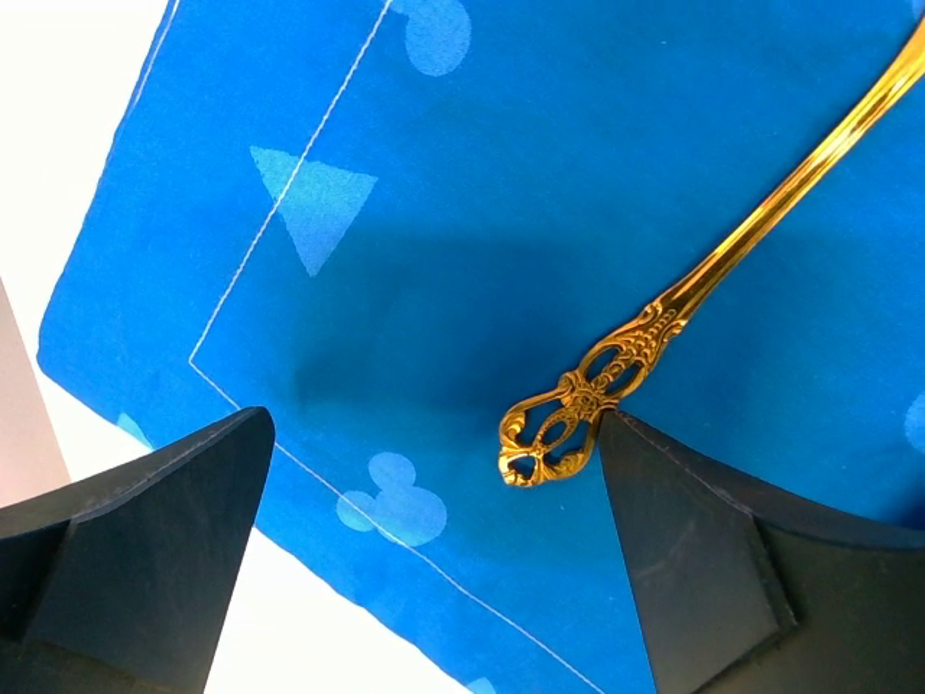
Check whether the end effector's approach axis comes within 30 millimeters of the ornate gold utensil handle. no
